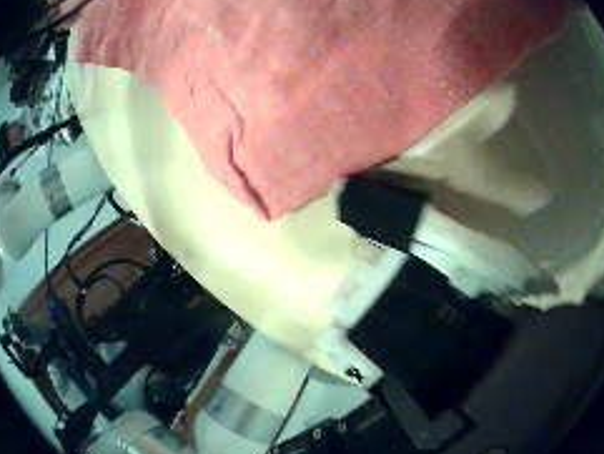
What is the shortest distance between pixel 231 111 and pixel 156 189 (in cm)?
10.9

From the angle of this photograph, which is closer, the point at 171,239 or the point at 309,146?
the point at 309,146

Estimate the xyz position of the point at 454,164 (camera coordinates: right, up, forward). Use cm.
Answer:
(4.4, 1.7, 4.3)

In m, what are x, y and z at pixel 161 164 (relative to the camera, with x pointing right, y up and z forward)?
(-0.093, 0.039, 0.102)

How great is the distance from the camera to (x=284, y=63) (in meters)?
0.045

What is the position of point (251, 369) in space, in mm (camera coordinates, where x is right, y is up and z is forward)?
(-59, -172, 193)

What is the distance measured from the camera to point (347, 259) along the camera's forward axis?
3.19 inches

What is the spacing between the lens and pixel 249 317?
0.188 meters

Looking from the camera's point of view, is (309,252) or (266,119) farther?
(309,252)

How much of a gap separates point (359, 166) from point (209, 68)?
2.73 inches

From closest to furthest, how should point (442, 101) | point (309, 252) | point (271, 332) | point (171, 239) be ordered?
point (442, 101) < point (309, 252) < point (171, 239) < point (271, 332)

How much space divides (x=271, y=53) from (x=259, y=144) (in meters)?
0.032

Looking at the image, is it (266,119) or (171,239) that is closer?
(266,119)

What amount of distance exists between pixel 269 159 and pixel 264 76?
30 mm

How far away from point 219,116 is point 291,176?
40 mm

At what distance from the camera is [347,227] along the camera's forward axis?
0.071 m

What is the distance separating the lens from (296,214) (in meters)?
0.078

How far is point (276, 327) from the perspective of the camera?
0.170 m

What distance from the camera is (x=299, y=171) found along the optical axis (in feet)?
0.215

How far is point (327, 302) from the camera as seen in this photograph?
0.108m

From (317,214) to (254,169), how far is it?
0.031m

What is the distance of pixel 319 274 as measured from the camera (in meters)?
0.095

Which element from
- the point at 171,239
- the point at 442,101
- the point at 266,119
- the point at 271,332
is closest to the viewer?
the point at 442,101
